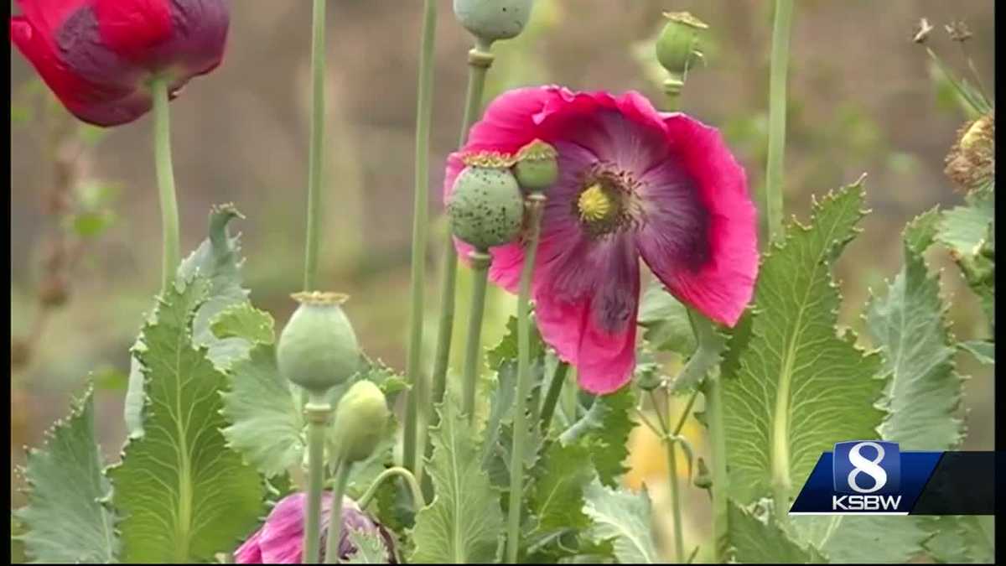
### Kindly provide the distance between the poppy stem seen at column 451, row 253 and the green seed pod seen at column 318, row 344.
18.3 centimeters

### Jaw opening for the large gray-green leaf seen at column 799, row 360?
5.5 centimeters

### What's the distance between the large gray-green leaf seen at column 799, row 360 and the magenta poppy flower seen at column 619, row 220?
8.2 centimeters

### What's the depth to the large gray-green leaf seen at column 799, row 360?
102.4 centimeters

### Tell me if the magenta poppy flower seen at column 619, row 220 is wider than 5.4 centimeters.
yes

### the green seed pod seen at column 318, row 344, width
3.1 centimeters

